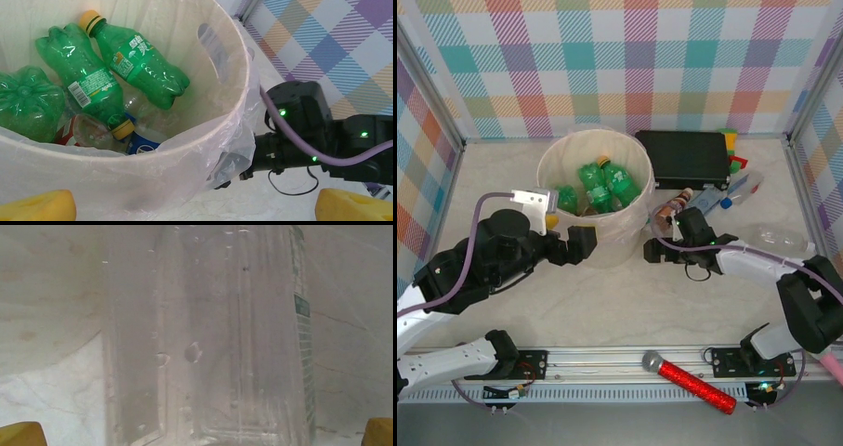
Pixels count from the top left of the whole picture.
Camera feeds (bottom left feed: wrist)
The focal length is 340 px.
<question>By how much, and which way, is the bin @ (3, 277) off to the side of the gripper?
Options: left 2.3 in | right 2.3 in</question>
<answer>left 2.3 in</answer>
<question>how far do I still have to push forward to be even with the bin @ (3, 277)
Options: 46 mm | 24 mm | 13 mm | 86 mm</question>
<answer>24 mm</answer>
